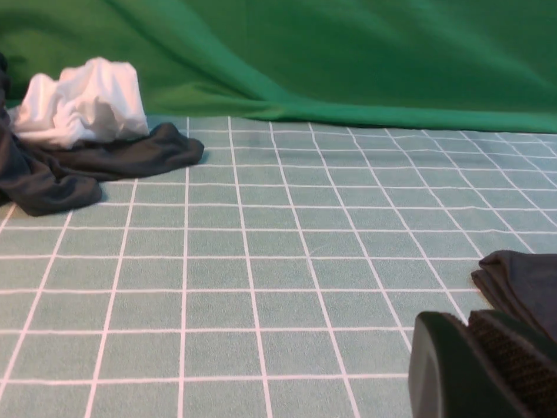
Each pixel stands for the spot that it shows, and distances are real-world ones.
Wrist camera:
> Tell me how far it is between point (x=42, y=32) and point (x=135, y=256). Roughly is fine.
roughly 0.36 metres
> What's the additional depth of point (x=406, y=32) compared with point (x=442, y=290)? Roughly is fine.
roughly 0.24 metres
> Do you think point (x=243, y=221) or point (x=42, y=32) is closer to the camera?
point (x=243, y=221)
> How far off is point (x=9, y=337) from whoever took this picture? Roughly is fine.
roughly 0.31 metres
